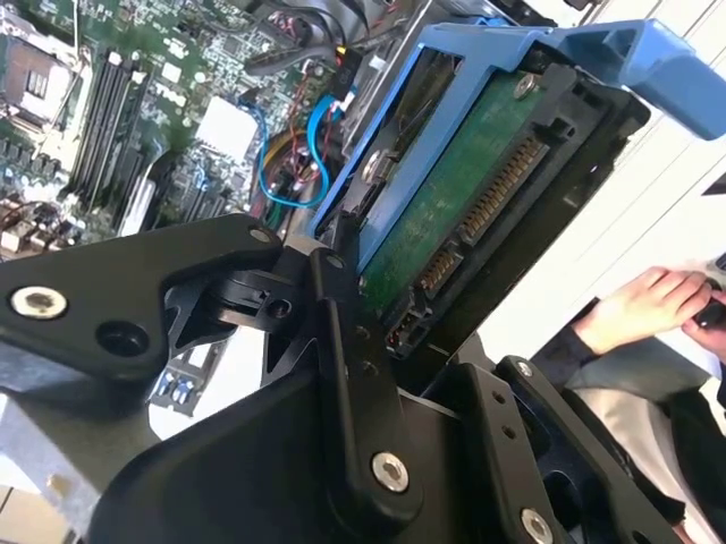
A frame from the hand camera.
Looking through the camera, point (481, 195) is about 10.3cm away.
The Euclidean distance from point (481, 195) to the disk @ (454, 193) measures 1.1cm.
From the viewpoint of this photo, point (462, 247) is 10.7cm away.
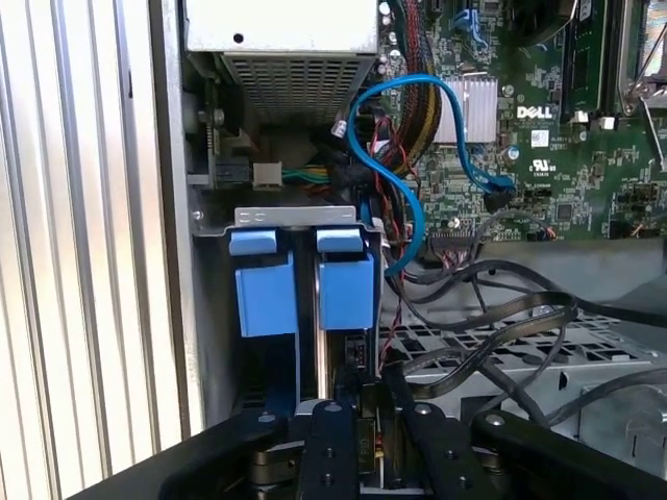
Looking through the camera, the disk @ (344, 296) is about 15.6cm away.
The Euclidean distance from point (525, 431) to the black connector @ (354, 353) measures 8.0cm.
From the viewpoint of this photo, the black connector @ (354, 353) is 16.6cm away.
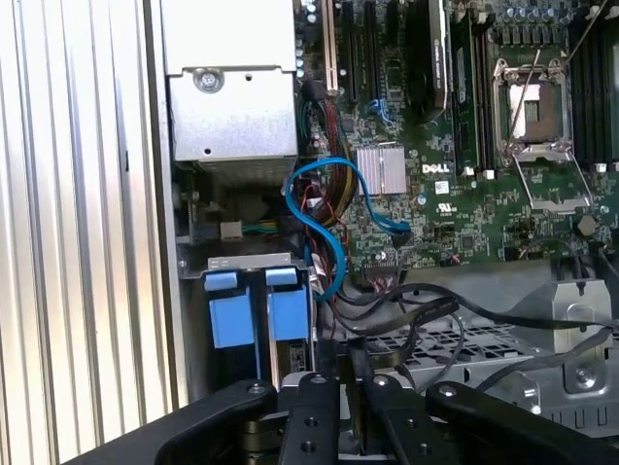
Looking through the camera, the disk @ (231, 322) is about 20.5cm away.
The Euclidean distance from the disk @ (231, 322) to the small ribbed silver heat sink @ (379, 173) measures 20.4cm.
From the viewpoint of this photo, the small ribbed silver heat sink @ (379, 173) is 34.8cm away.
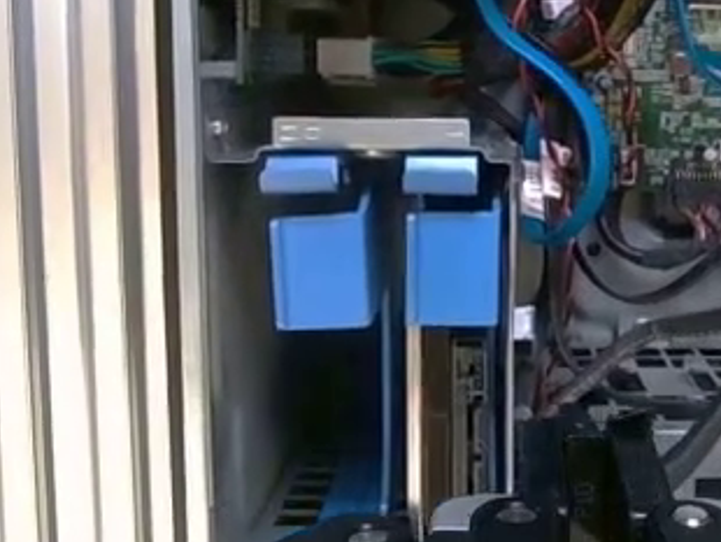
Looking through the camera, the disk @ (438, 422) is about 22.3cm away.
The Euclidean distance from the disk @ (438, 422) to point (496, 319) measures 2.9cm.
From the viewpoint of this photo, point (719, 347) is 34.5cm away.
